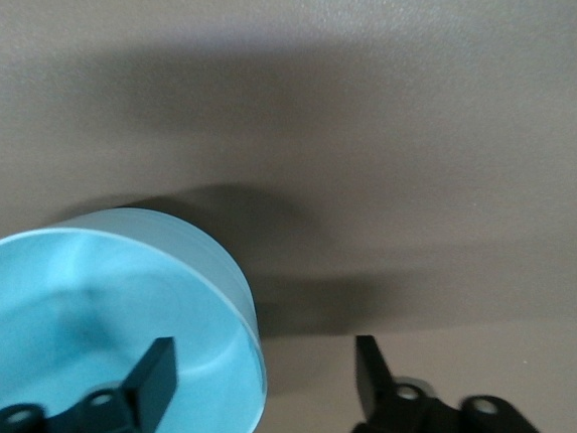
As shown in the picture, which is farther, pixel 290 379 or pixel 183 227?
pixel 290 379

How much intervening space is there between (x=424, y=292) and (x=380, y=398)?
7.2 cm

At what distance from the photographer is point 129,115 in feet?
0.50

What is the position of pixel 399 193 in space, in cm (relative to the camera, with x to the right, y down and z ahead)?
(4.5, -0.9, 15.7)

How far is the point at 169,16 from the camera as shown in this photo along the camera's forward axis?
0.14 meters

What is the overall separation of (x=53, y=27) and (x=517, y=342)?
0.774ft

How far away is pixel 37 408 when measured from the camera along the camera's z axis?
108 millimetres

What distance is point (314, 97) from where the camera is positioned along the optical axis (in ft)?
0.47

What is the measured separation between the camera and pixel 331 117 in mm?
147

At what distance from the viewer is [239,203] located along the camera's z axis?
0.537 ft

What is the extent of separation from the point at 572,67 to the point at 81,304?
22.6 cm

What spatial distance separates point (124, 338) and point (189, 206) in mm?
82

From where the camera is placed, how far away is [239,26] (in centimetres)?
13.6

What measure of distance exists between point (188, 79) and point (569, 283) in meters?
0.18

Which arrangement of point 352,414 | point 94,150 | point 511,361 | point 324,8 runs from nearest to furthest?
1. point 324,8
2. point 94,150
3. point 511,361
4. point 352,414

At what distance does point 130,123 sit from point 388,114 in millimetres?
100

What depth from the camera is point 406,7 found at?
130 millimetres

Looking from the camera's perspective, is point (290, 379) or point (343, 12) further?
point (290, 379)

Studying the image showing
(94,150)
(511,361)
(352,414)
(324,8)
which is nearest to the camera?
(324,8)

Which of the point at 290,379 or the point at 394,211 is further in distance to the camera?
the point at 290,379

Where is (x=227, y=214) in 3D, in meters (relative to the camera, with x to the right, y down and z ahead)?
(-0.026, -0.001, 0.166)

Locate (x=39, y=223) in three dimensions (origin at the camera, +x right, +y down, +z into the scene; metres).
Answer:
(-0.111, 0.003, 0.174)

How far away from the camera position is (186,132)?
0.501ft
